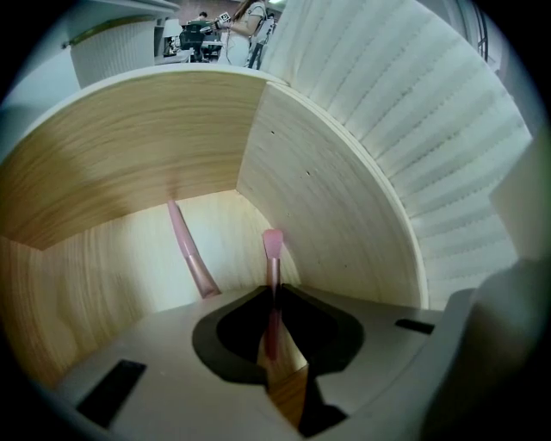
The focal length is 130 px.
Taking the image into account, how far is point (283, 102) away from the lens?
50 millimetres

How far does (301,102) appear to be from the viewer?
4.6cm
